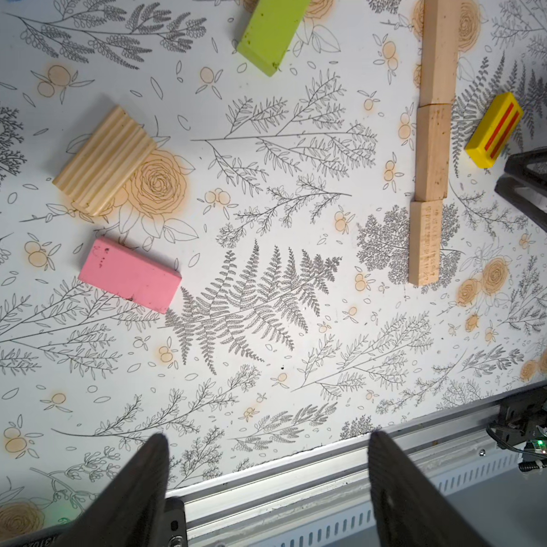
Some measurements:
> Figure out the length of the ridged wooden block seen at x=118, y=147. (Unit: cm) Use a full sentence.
At its longest, the ridged wooden block seen at x=118, y=147 measures roughly 6.0 cm.
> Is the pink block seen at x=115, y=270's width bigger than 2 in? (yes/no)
No.
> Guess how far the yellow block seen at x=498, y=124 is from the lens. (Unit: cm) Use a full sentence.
Seen from the camera, the yellow block seen at x=498, y=124 lies at a depth of 28.4 cm.
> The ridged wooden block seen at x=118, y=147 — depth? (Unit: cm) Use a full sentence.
The range from the camera to the ridged wooden block seen at x=118, y=147 is 18.9 cm.
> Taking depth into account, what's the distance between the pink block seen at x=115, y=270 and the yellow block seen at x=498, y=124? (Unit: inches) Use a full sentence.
The pink block seen at x=115, y=270 and the yellow block seen at x=498, y=124 are 13.8 in apart.
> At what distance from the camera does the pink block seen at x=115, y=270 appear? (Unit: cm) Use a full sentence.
In this image, the depth of the pink block seen at x=115, y=270 is roughly 20.5 cm.
